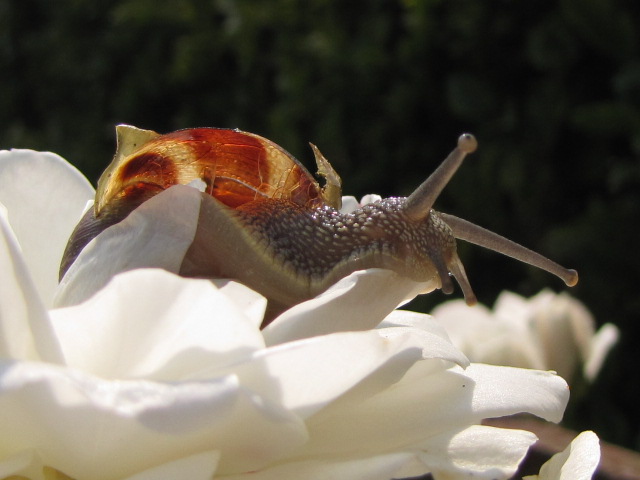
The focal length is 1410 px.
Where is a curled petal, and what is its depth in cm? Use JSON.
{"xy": [159, 327], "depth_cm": 11.3}
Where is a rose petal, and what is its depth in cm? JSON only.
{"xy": [429, 406], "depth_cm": 12.6}
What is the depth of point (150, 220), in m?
0.130
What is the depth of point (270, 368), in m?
0.112
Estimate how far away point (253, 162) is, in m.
0.151
